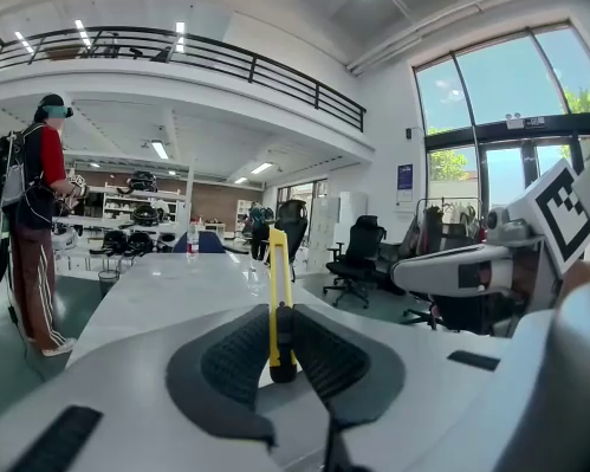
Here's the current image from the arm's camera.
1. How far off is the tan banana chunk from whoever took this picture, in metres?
Not visible.
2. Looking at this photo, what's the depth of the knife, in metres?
0.12m.
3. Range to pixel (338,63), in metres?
2.94m.
